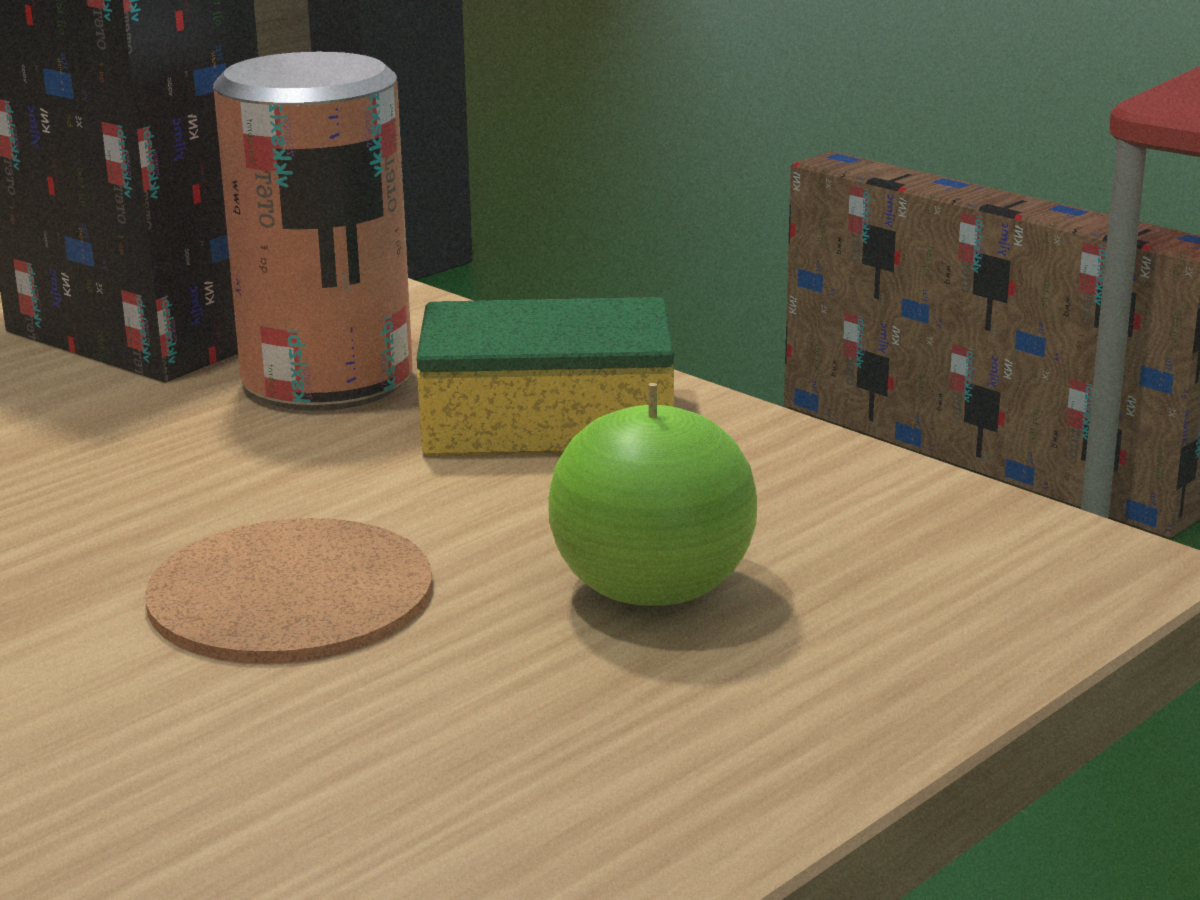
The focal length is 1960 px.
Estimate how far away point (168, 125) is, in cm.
73.2
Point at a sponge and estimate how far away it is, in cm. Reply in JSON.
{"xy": [536, 370], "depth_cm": 68.3}
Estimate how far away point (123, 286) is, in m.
0.76
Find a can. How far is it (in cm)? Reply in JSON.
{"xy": [315, 227], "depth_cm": 70.2}
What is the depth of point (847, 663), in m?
0.56
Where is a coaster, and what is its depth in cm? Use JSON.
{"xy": [288, 590], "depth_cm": 59.6}
